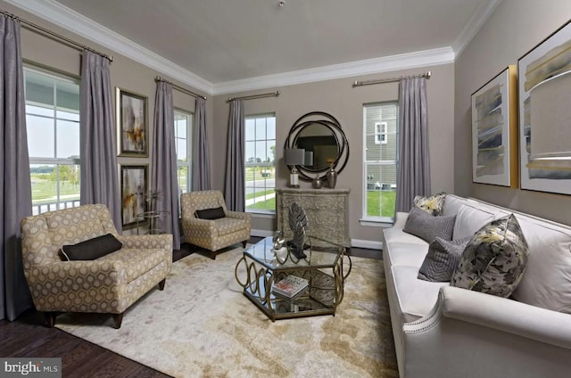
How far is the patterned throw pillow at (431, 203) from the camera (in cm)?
291.8
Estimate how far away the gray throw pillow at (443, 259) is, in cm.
159.0
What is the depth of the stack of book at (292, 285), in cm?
228.3
